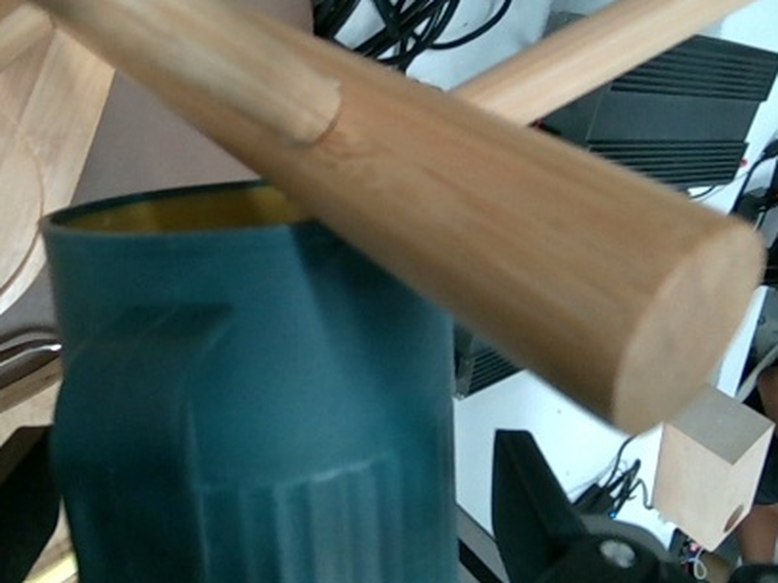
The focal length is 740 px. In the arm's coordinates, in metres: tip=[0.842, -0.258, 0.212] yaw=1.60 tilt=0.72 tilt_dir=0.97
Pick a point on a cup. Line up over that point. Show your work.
Cup: pixel (258, 435)
Where the gripper would land: (13, 161)
Error right in the picture ~ -0.021 m (as if seen from straight overhead; perspective puts the point's pixel right of the landing spot)
Error up in the picture ~ 0.055 m (as if seen from straight overhead; perspective puts the point's pixel below the landing spot)
Picture right, in the arm's axes = (cos(yaw), sin(yaw)) = (cos(1.60), sin(1.60)) = (-0.029, 1.000)
Picture up, in the arm's axes = (-sin(yaw), cos(yaw)) = (-1.000, -0.029)
Move = error right * picture right + error up * picture up = -0.021 * (-0.029, 1.000) + 0.055 * (-1.000, -0.029) = (-0.054, -0.023) m
Goal = tip + move = (0.842, -0.258) + (-0.054, -0.023) = (0.788, -0.281) m
Distance to move = sqrt((-0.054)**2 + (-0.023)**2) = 0.059 m
Lined up before moving (within 0.02 m)? 0.059 >= 0.02, so no
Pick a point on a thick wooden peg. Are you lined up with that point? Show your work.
Thick wooden peg: pixel (468, 206)
Where the gripper would land: (13, 161)
Error right in the picture ~ -0.004 m
Error up in the picture ~ 0.093 m (as if seen from straight overhead; perspective puts the point's pixel below the landing spot)
Picture right, in the arm's axes = (cos(yaw), sin(yaw)) = (cos(1.60), sin(1.60)) = (-0.029, 1.000)
Picture up, in the arm's axes = (-sin(yaw), cos(yaw)) = (-1.000, -0.029)
Move = error right * picture right + error up * picture up = -0.004 * (-0.029, 1.000) + 0.093 * (-1.000, -0.029) = (-0.093, -0.007) m
Goal = tip + move = (0.842, -0.258) + (-0.093, -0.007) = (0.749, -0.265) m
Distance to move = sqrt((-0.093)**2 + (-0.007)**2) = 0.093 m
Lined up (within 0.02 m)? 0.093 >= 0.02, so no
